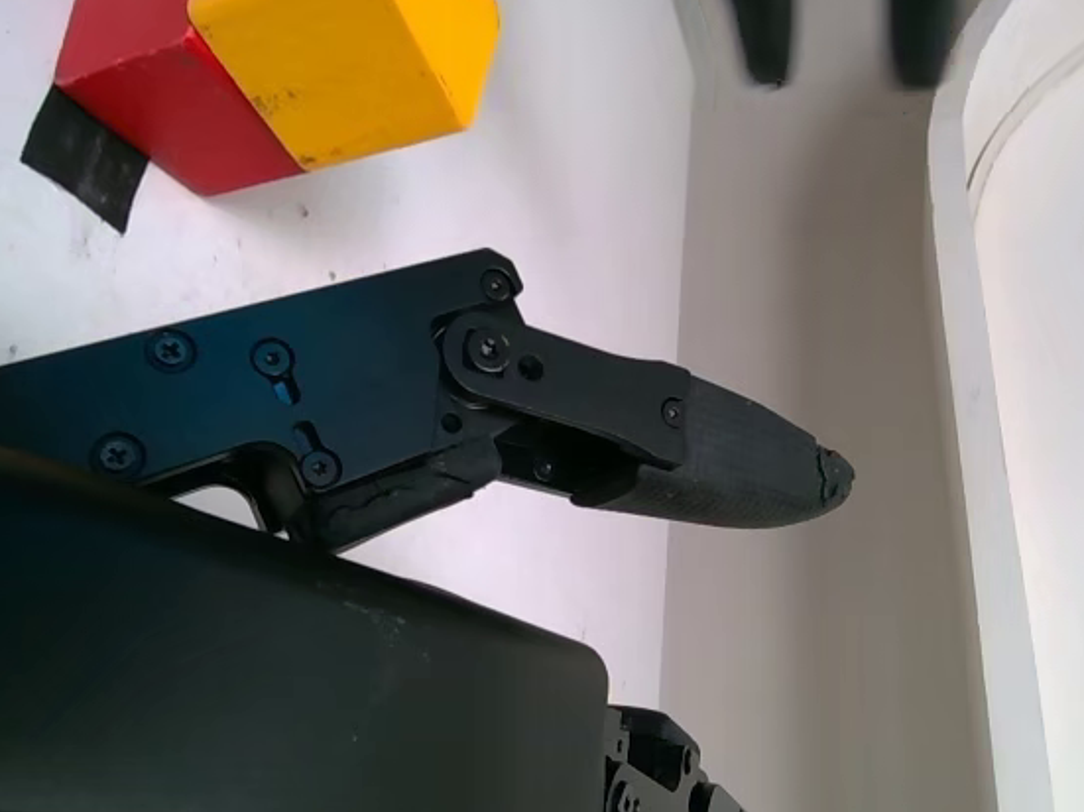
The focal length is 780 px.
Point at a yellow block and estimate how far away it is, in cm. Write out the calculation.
Position in the image: (353, 73)
Opposite edges: (233, 77), (484, 77)
Apparent size = 484 - 233 = 251 px
Physical size ~ 6.2 cm
Distance = focal length * physical size / apparent size = 780 * 6.2 / 251 = 19.3 cm
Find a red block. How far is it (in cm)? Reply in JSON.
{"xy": [138, 69], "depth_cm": 18.5}
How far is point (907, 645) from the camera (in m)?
0.664
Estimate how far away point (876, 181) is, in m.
0.837
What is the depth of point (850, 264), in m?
0.806
